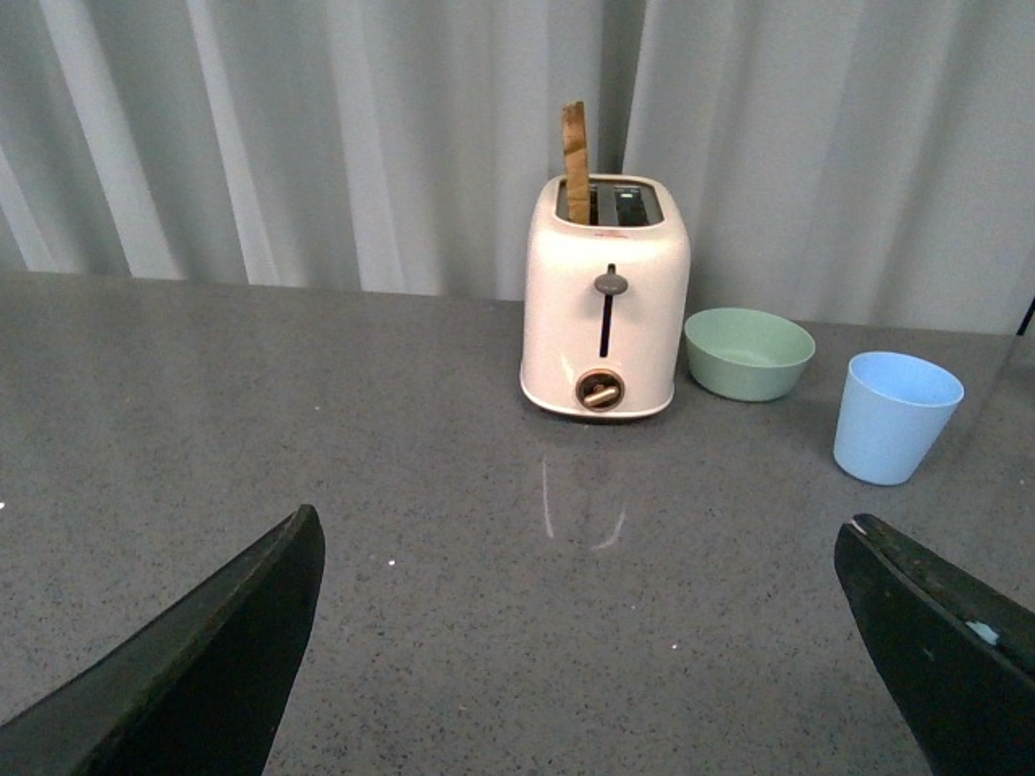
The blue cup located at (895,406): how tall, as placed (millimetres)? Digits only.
81
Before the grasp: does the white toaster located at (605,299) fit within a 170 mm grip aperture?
yes
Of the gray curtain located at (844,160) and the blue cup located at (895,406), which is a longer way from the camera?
gray curtain
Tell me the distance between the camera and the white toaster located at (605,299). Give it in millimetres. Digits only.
478
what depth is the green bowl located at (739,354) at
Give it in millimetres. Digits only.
666
